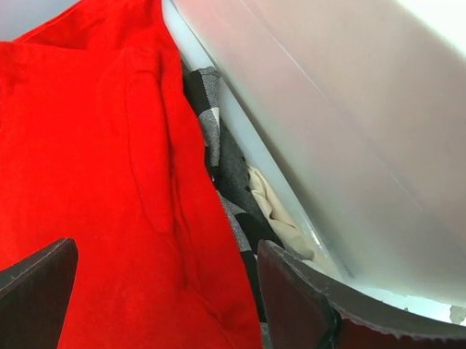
Input: Measure the sideways offset of the red cloth at pixel (57, 133) from the jaws. I need it in cm.
Output: Looks like 9.2cm left.
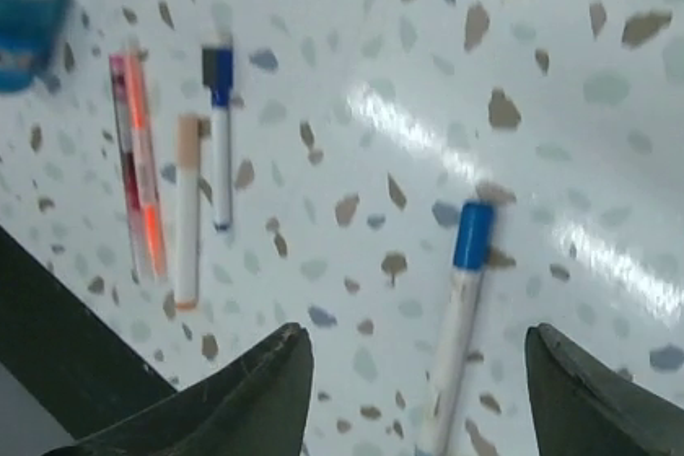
Input: Measure the sideways offset of the white pen at pixel (479, 217) from the jaws. I need it in cm.
Output: Looks like 2.8cm right.
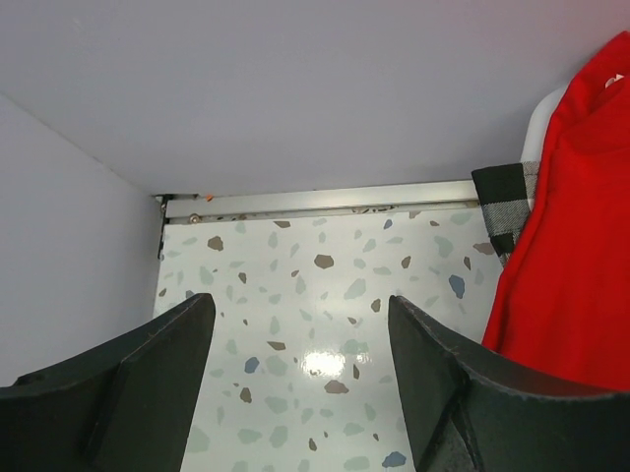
Input: Measure the sideways offset of the red cloth at pixel (561, 310) from the jaws. I need it in cm.
Output: Looks like 14.3cm right.
